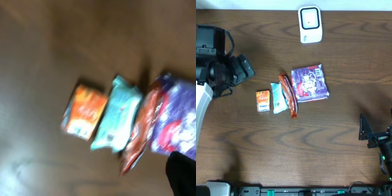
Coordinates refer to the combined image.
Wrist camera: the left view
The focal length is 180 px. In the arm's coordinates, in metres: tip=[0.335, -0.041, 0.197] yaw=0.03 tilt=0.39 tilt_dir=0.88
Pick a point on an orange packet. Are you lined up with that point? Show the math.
Orange packet: pixel (84, 110)
Spot straight below the gripper: (47, 97)
Gap right in the picture ≈ 0.053 m
Gap up in the picture ≈ -0.017 m
Picture right, in the arm's axes = (cos(yaw), sin(yaw)) = (cos(0.03), sin(0.03)) = (1.000, 0.030)
Picture up, in the arm's axes = (-sin(yaw), cos(yaw)) = (-0.030, 1.000)
Move = gap right * picture right + gap up * picture up = 0.053 * (1.000, 0.030) + (-0.017) * (-0.030, 1.000) = (0.054, -0.015) m
New position = tip + move = (0.335, -0.041) + (0.054, -0.015) = (0.389, -0.056) m
Length of the move = sqrt(0.054^2 + (-0.015)^2) = 0.056 m
Lined up (within 0.02 m)? 0.056 >= 0.02, so no
